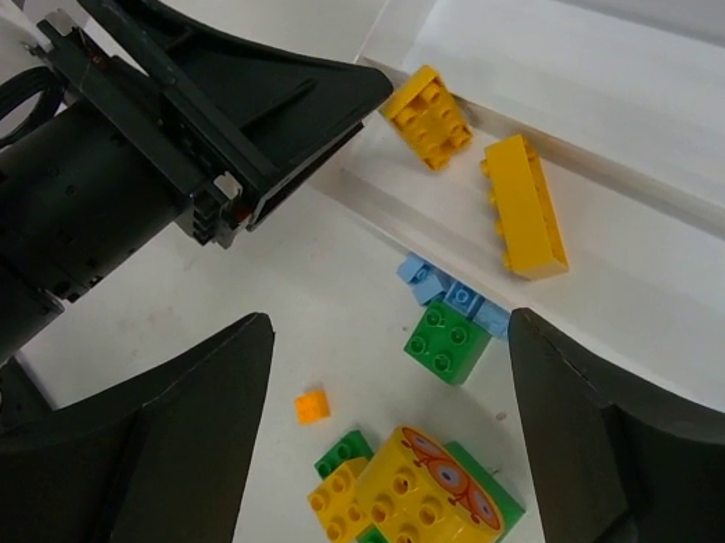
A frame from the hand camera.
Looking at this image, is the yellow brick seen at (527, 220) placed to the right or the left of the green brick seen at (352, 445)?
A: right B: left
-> A
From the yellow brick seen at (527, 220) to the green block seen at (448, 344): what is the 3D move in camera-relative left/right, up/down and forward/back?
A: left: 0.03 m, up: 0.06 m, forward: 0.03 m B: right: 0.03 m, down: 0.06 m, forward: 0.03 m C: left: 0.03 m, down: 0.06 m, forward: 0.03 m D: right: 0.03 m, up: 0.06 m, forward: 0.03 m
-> C
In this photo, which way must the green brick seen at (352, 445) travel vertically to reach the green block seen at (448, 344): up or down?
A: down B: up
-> B
